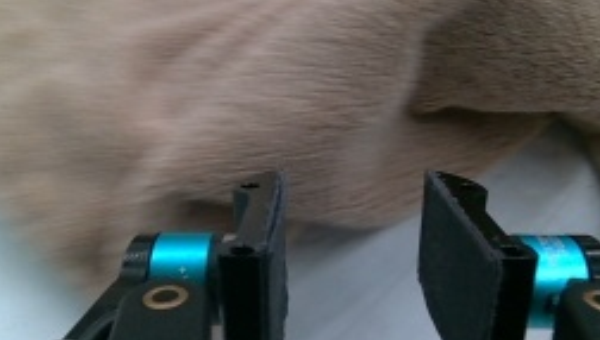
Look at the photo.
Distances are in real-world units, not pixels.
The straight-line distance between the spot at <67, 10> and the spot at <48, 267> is 4.8 in.
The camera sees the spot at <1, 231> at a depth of 6.5 in.
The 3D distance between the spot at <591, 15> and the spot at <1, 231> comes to 7.4 in.
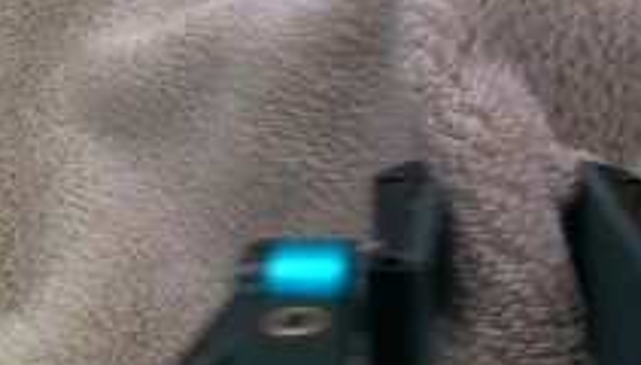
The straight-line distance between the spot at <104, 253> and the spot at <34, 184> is 1.1 in.
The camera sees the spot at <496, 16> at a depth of 4.0 in.
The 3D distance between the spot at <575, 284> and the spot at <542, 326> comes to 0.3 in.
